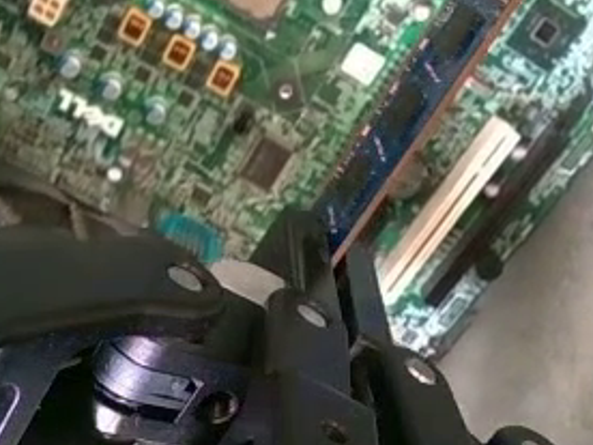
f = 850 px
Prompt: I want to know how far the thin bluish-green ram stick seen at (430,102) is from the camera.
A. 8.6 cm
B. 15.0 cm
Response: B

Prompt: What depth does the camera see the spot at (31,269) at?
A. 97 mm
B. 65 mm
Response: A

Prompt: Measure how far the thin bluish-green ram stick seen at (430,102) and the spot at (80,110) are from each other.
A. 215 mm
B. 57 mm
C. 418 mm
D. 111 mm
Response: A

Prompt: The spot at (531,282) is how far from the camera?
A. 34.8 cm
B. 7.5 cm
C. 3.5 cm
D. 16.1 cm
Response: A

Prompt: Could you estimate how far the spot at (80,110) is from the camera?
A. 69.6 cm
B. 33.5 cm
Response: B

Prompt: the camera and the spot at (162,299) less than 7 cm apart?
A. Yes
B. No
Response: B

